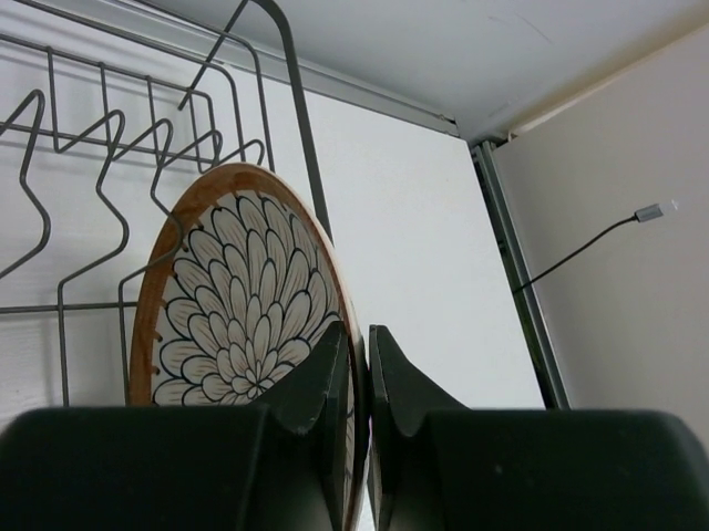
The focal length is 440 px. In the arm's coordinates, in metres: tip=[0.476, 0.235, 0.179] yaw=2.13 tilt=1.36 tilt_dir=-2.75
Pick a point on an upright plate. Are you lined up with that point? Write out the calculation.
Upright plate: pixel (233, 299)
Where the gripper would land if it went straight down: (255, 371)
Gap right in the image ≈ -0.015 m
Gap up in the image ≈ 0.033 m
Image right, in the arm's axes = (cos(yaw), sin(yaw)) = (cos(2.13), sin(2.13)) = (-0.531, 0.848)
Image up, in the arm's axes = (-sin(yaw), cos(yaw)) = (-0.848, -0.531)
Move = gap right × image right + gap up × image up = -0.015 × (-0.531, 0.848) + 0.033 × (-0.848, -0.531) = (-0.020, -0.030) m
New position = tip + move = (0.476, 0.235) + (-0.020, -0.030) = (0.456, 0.205) m
Length of the move = √((-0.020)² + (-0.030)²) = 0.036 m
Lined up (within 0.02 m)? 0.036 ≥ 0.02, so no
